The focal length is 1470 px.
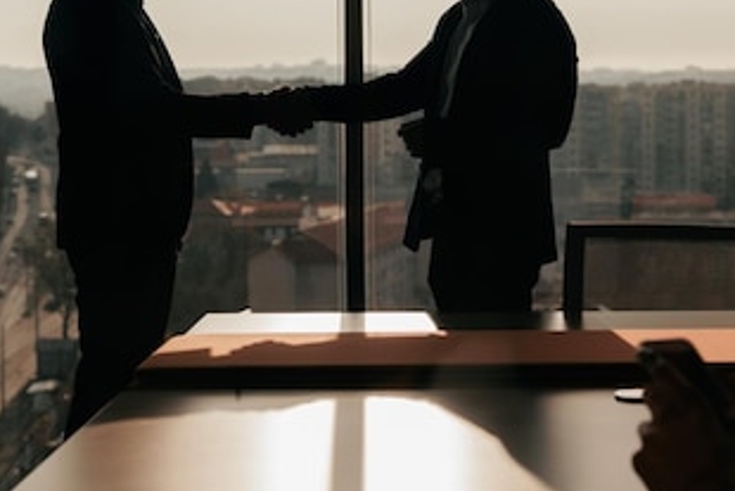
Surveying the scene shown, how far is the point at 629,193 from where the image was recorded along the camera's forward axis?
4.47 metres

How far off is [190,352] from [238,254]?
6.13 ft

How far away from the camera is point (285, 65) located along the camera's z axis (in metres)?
4.34

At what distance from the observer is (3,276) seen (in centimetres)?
398

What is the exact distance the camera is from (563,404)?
2.19 meters

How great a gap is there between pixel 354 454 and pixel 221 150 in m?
2.53

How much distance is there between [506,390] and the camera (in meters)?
2.30

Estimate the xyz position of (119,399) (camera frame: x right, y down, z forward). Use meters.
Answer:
(-0.38, 0.23, 2.30)

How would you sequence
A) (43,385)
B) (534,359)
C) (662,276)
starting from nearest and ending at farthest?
(534,359) < (662,276) < (43,385)

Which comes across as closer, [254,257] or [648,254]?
[648,254]

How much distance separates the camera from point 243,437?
1999mm

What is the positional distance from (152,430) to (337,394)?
0.34 m

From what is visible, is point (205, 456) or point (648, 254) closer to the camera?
point (205, 456)

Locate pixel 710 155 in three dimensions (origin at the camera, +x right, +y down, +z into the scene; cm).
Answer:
(106, -28, 449)

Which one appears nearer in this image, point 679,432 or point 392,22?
point 679,432

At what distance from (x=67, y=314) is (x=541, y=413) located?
2359mm

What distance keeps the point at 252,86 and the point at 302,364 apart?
201 cm

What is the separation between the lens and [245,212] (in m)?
4.41

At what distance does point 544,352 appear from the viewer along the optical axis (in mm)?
2483

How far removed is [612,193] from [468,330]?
71.6 inches

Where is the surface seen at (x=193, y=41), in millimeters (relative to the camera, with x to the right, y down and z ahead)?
(-503, -590, 4277)

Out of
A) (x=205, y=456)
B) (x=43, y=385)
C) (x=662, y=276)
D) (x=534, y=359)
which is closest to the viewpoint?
(x=205, y=456)

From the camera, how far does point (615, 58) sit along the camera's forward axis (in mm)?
4377
